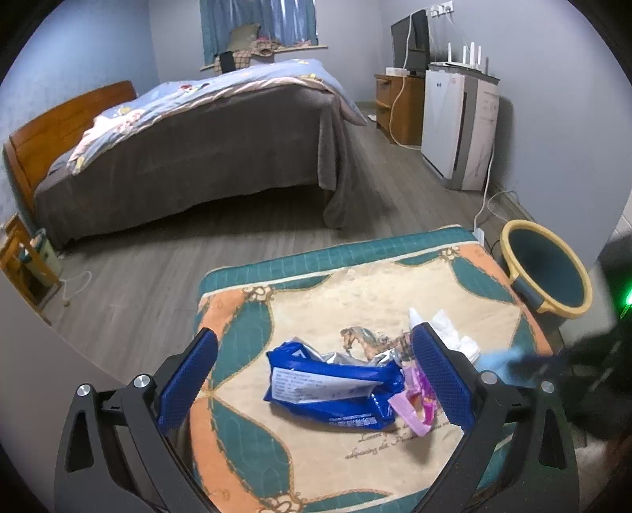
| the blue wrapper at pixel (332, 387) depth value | 0.22 m. |
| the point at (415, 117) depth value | 1.31 m. |
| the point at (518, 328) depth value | 0.26 m. |
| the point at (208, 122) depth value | 0.65 m. |
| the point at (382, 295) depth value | 0.34 m. |
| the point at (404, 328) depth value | 0.30 m. |
